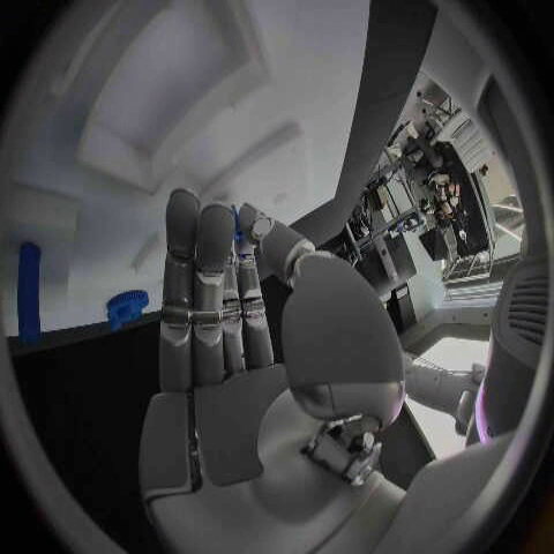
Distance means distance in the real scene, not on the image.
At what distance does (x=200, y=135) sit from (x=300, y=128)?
0.067 metres

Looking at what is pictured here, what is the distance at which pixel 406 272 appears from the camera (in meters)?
0.974

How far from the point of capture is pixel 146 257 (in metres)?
0.119

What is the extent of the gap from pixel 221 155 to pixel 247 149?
0.057ft

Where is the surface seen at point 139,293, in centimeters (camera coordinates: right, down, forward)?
(-17.5, 1.8, 15.7)

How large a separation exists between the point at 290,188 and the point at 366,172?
144 millimetres

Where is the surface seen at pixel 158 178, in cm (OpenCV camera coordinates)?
(-6.6, -4.6, 6.8)

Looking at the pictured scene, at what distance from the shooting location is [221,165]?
0.087 metres

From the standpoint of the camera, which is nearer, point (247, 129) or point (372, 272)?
point (247, 129)

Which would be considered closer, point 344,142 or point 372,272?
point 344,142

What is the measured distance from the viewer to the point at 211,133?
0.065 m

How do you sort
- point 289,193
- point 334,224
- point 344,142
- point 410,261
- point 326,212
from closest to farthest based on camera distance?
1. point 344,142
2. point 289,193
3. point 326,212
4. point 334,224
5. point 410,261

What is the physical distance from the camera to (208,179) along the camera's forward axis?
9.2cm

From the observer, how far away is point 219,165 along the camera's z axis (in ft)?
0.283

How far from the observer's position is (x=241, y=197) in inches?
5.01

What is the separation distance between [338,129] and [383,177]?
4.116 ft

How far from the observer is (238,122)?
2.64 inches

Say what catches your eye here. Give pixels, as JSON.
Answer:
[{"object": "board", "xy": [92, 208]}, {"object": "blue peg", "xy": [29, 292]}]
